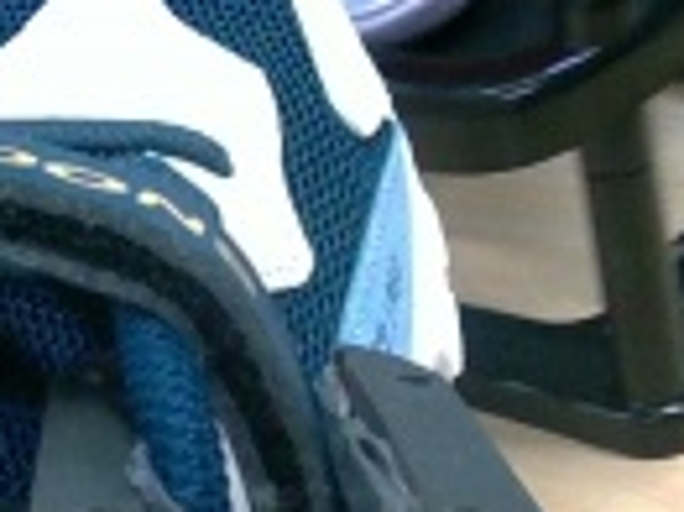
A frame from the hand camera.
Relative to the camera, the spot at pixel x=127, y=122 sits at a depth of 126 mm.
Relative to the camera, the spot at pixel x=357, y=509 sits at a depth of 88 mm.
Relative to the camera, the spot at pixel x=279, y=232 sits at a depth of 132 mm.
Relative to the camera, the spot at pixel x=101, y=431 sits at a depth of 86 mm.
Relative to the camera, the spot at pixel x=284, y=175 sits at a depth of 141 mm.
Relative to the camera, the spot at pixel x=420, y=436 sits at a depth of 88 mm.
